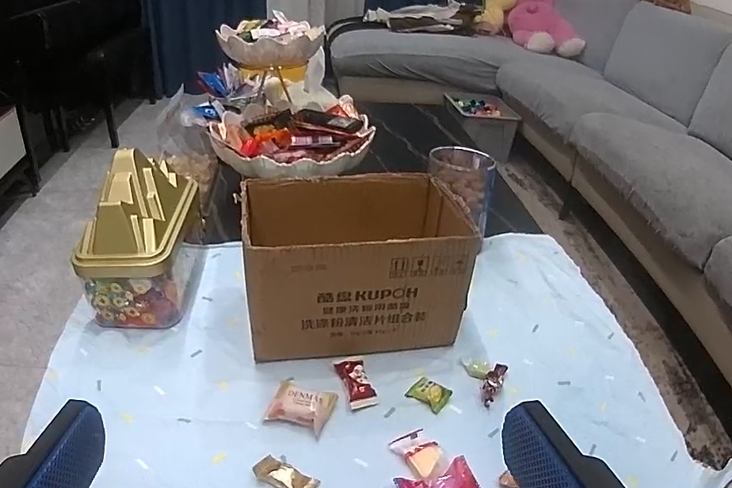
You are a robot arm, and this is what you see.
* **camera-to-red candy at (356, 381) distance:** 49 centimetres.
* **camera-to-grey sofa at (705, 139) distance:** 126 centimetres.
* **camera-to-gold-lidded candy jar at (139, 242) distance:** 52 centimetres.
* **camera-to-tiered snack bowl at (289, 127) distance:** 82 centimetres.
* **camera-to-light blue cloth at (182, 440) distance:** 44 centimetres.
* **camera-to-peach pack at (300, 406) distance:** 45 centimetres.
